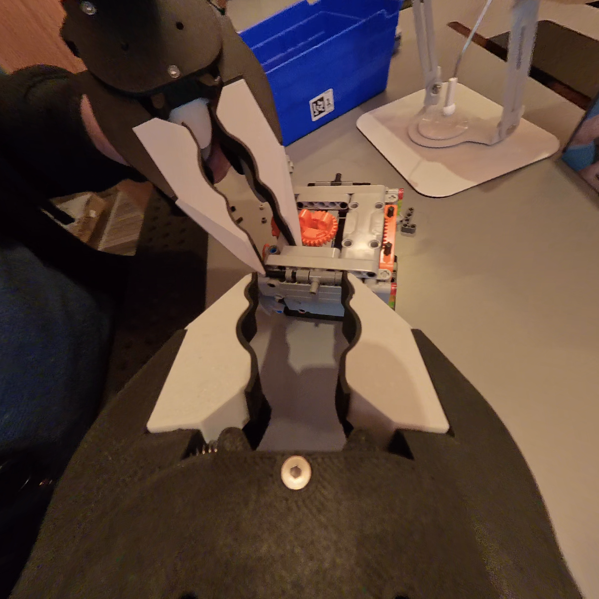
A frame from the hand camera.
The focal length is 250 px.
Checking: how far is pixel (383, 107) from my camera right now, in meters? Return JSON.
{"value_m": 0.402}
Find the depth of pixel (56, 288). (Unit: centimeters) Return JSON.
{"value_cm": 21.6}
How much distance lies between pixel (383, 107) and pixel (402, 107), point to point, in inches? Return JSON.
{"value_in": 1.1}
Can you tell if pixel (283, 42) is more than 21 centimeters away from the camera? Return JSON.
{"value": true}
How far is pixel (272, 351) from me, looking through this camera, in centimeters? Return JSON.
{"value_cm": 24.7}
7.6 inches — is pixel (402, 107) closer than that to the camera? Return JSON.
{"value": false}
